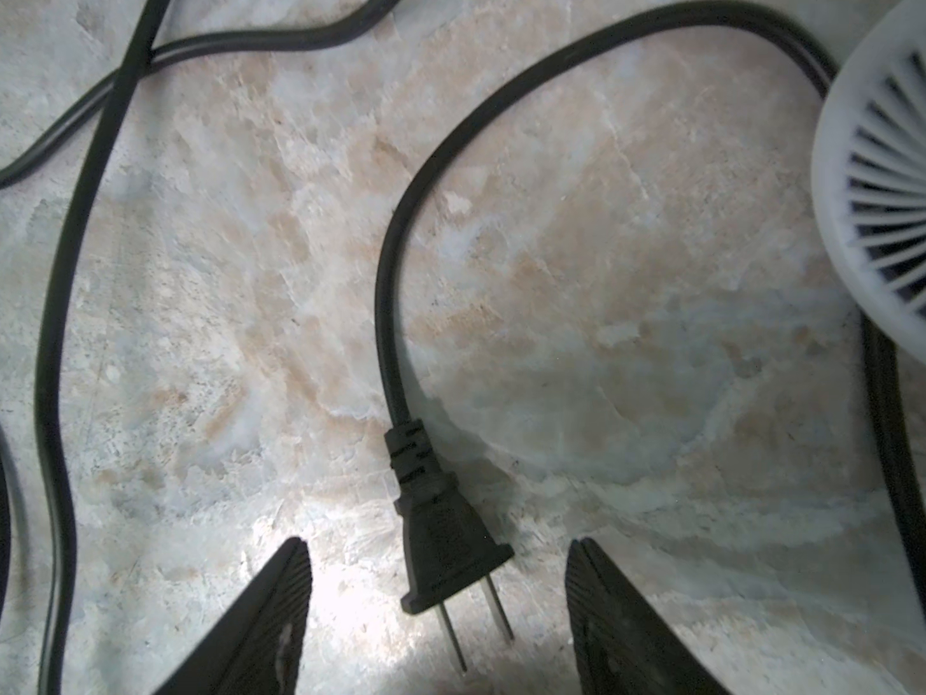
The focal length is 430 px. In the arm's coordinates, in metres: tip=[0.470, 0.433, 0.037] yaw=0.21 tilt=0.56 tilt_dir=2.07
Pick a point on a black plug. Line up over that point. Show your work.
Black plug: pixel (452, 554)
Spot straight below the gripper: (439, 552)
Gap right in the image ≈ 0.004 m
Gap up in the image ≈ -0.001 m
Image right, in the arm's axes = (cos(yaw), sin(yaw)) = (cos(0.21), sin(0.21)) = (0.978, 0.208)
Image up, in the arm's axes = (-sin(yaw), cos(yaw)) = (-0.208, 0.978)
Move = gap right × image right + gap up × image up = 0.004 × (0.978, 0.208) + (-0.001) × (-0.208, 0.978) = (0.004, 0.000) m
Target = tip + move = (0.470, 0.433) + (0.004, 0.000) = (0.474, 0.433) m
Distance to move = √(0.004² + 0.000²) = 0.004 m
Already lined up (within 0.02 m)? 0.004 < 0.02, so yes
